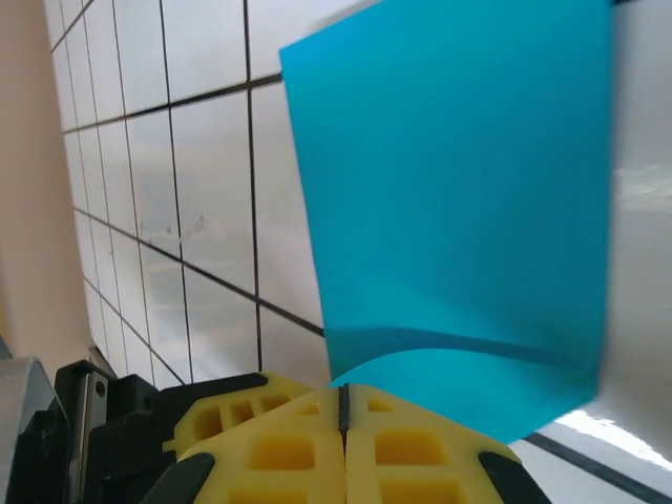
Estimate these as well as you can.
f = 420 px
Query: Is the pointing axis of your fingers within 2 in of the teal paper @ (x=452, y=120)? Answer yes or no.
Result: no
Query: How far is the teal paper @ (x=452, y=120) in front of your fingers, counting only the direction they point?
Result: Something like 4.5 cm.
